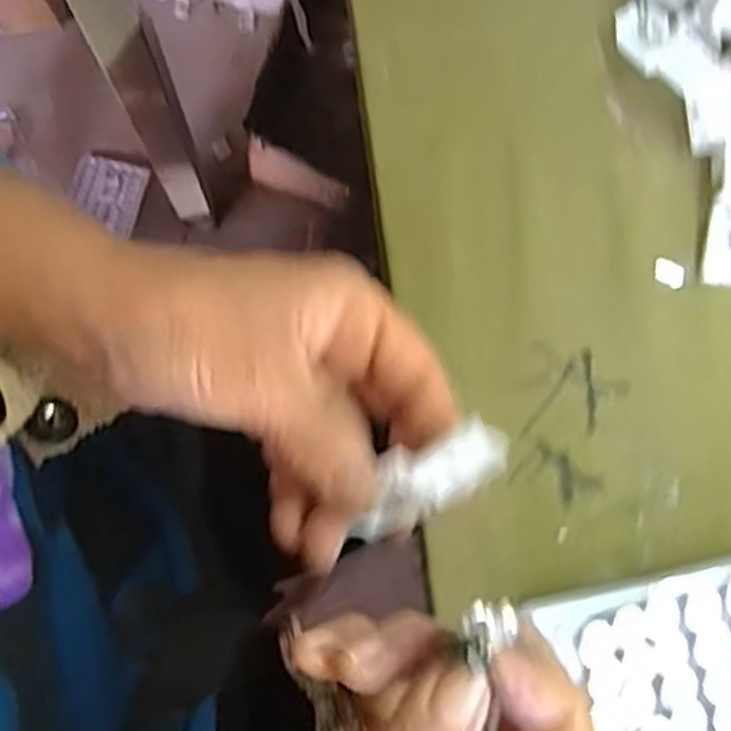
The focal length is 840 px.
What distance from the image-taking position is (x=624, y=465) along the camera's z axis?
330 millimetres

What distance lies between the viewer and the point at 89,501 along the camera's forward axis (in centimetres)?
38.7

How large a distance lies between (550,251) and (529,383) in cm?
5.4

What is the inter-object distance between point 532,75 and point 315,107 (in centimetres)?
59.1

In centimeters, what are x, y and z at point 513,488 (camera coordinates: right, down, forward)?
(5.5, 4.4, 32.6)

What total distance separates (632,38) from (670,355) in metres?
0.131

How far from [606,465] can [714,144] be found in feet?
0.443

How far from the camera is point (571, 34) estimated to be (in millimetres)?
337

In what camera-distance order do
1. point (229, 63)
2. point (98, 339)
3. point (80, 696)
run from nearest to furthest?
point (98, 339)
point (80, 696)
point (229, 63)

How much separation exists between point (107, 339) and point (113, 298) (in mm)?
14

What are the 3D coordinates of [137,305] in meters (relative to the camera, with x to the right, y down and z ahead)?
(-0.071, -0.019, 0.260)

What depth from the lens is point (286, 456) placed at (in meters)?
0.270

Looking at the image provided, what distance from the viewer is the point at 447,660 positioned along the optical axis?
0.708ft

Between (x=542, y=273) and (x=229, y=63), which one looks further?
(x=229, y=63)

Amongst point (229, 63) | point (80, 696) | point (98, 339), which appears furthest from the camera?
point (229, 63)

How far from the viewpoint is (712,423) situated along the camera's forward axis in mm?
333

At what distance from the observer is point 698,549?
0.327m

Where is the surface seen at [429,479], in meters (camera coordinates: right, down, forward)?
(0.020, 0.034, 0.270)

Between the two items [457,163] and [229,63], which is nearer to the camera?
[457,163]

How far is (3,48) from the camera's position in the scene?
108.9 cm

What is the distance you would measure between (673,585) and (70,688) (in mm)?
214

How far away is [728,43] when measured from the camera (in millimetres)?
329

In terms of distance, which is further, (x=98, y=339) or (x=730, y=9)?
(x=730, y=9)
